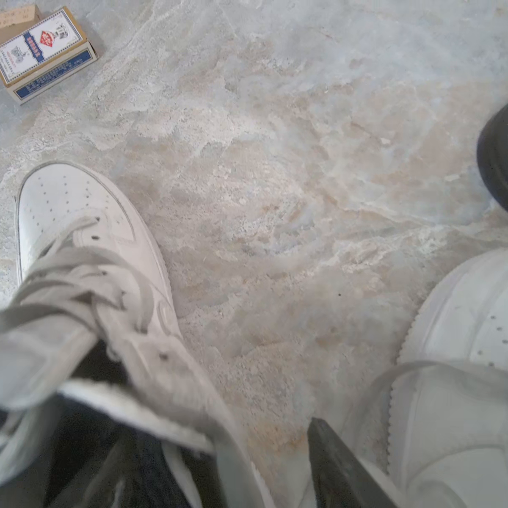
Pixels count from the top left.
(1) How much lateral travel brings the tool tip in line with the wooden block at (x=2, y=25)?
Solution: That's 24.5 centimetres left.
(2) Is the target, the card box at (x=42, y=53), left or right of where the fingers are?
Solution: Pretty sure it's left.
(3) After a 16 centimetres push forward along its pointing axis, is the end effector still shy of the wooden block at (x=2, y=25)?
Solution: yes
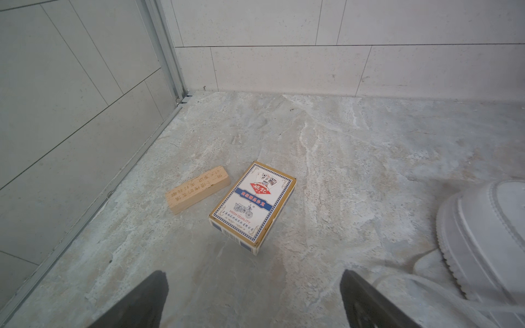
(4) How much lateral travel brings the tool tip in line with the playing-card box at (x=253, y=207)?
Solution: That's 0.2 centimetres left.
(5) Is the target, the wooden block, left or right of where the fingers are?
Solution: Pretty sure it's left.
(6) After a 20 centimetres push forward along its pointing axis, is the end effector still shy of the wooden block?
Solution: no
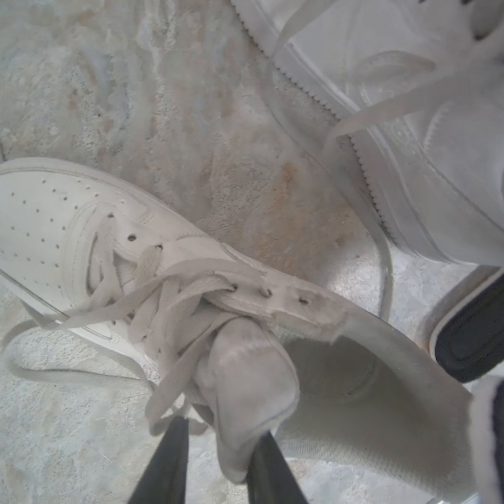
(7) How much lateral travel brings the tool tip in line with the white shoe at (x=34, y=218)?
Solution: That's 9.9 centimetres left.
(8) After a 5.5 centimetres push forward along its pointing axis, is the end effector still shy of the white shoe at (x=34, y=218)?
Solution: yes
